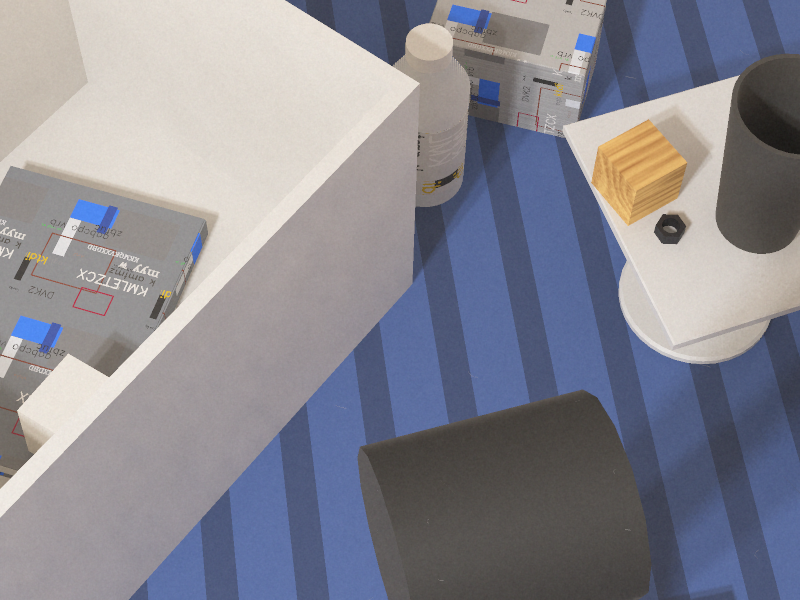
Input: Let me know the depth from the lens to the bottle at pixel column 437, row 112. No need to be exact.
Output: 1078 millimeters
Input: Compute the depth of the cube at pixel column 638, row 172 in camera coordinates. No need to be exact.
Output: 989 millimeters
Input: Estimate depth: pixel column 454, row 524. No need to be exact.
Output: 494 millimeters
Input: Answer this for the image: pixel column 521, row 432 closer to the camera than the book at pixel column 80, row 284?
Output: yep
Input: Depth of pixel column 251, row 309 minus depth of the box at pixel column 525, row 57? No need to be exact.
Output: -216 millimeters
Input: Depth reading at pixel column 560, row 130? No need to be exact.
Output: 1192 millimeters
